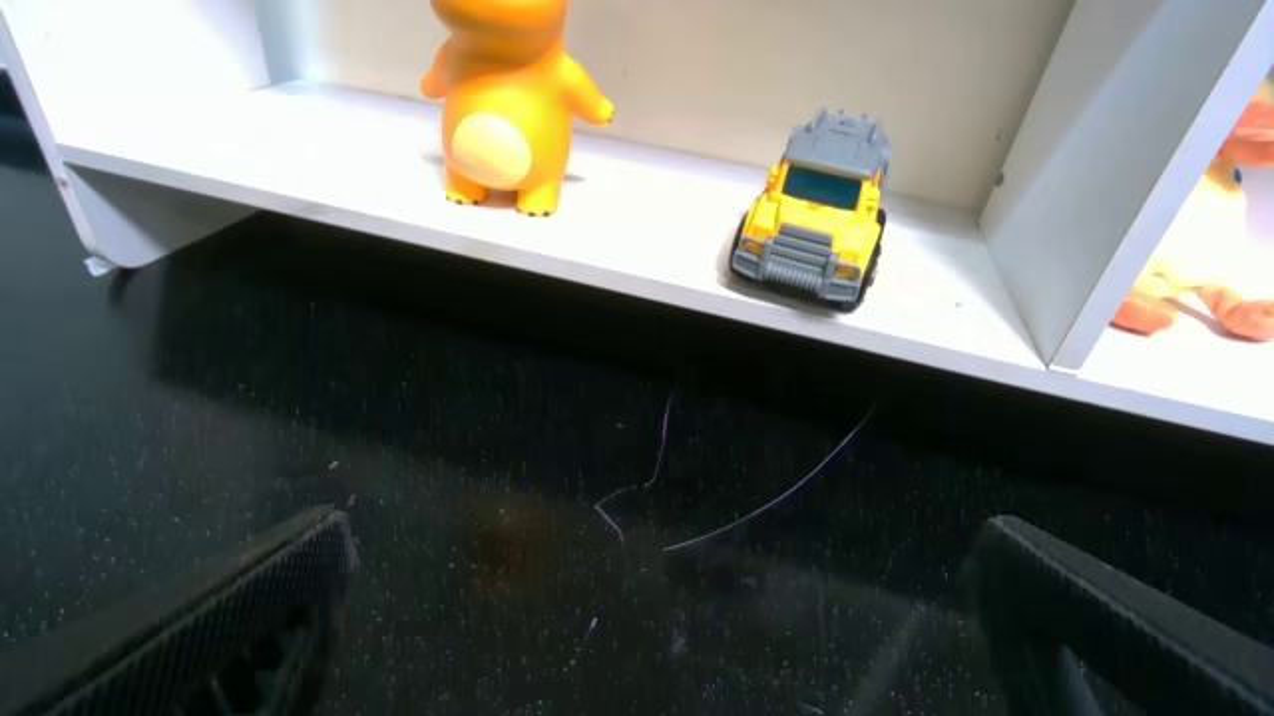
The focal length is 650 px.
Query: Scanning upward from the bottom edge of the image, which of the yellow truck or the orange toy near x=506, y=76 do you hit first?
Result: The yellow truck.
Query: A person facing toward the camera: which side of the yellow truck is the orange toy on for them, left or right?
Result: Right.
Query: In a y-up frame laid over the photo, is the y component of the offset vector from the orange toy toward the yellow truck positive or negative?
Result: Negative.
